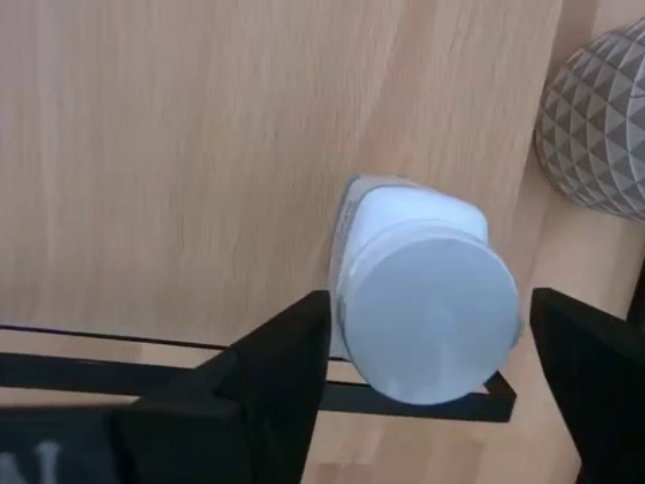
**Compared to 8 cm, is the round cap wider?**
Nope.

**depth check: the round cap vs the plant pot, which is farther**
The plant pot is deeper.

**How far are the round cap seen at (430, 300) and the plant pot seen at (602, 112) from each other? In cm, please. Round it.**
Just about 21 cm.

